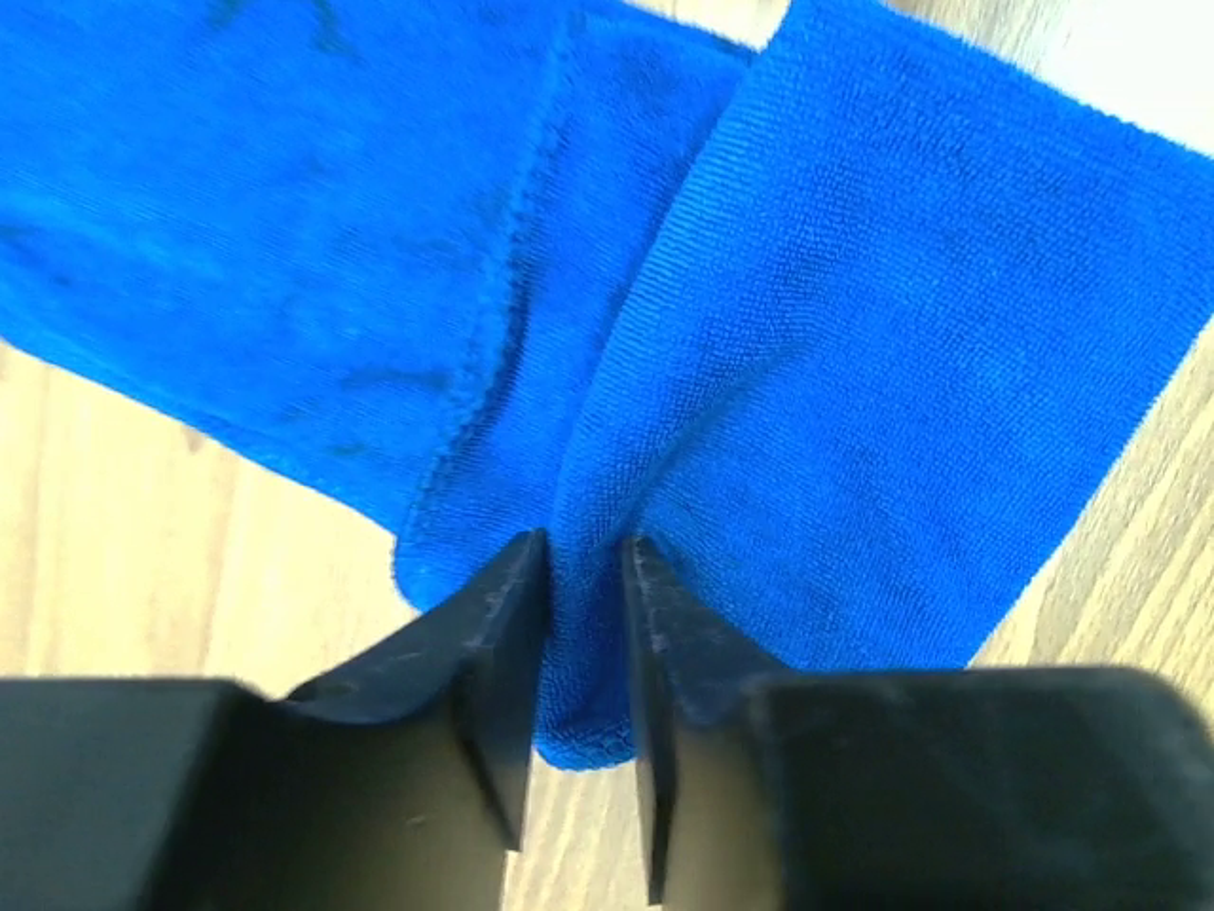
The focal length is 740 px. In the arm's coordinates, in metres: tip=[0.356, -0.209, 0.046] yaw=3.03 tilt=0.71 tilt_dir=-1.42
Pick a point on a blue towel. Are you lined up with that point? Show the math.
Blue towel: at (824, 312)
Going straight down, the gripper lands at: (583, 547)
Offset right in the image ~ 0.045 m
Offset up in the image ~ 0.045 m
Image right, in the arm's axes = (cos(yaw), sin(yaw)) = (cos(3.03), sin(3.03)) = (-0.994, 0.111)
Image up, in the arm's axes = (-sin(yaw), cos(yaw)) = (-0.111, -0.994)
Move = offset right * image right + offset up * image up = 0.045 * (-0.994, 0.111) + 0.045 * (-0.111, -0.994) = (-0.050, -0.040) m
Goal = tip + move = (0.356, -0.209) + (-0.050, -0.040) = (0.306, -0.249) m
Distance to move = sqrt((-0.050)**2 + (-0.040)**2) = 0.064 m
Lined up (within 0.02 m)? 0.064 >= 0.02, so no
